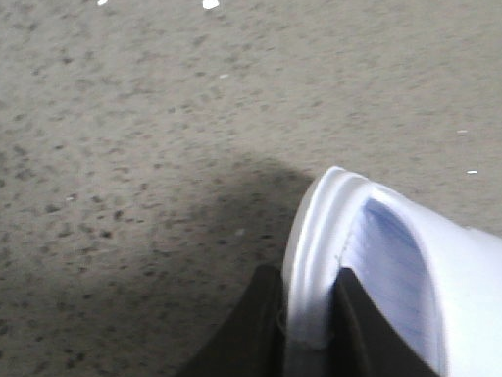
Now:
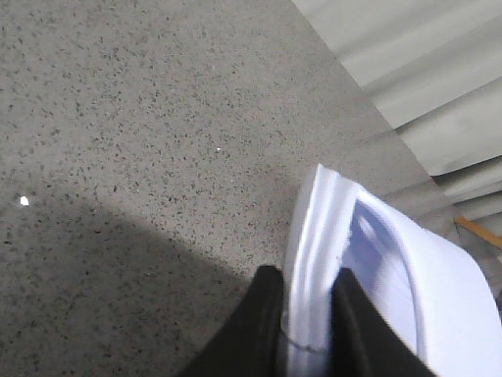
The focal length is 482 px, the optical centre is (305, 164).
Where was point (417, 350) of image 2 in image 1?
moved
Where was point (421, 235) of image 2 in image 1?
moved
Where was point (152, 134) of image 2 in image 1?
[401, 112]
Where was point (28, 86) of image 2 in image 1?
[293, 47]
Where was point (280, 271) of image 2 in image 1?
on the gripper
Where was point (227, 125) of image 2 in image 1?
[471, 102]
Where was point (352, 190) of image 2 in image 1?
moved
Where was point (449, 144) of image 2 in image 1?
out of view
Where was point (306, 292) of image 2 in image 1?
moved
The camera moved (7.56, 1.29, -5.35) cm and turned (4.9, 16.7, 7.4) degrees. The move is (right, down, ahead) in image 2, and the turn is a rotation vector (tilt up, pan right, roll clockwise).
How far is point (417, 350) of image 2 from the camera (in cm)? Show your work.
In image 1: it moved, so can't triangulate
Depth: about 11.9 cm
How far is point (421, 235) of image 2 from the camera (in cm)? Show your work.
In image 1: it moved, so can't triangulate
Depth: about 13.9 cm
